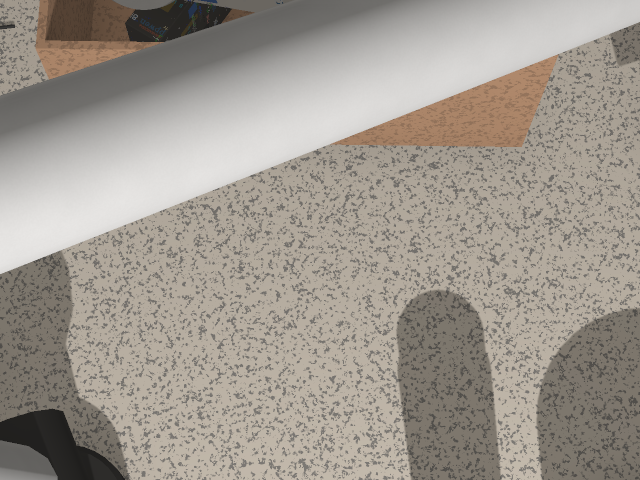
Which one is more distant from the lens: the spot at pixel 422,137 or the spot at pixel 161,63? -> the spot at pixel 422,137
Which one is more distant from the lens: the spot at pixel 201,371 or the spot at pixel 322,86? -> the spot at pixel 201,371
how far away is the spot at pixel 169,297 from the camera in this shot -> 1040mm
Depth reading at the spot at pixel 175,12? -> 1020mm
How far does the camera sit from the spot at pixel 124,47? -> 924mm
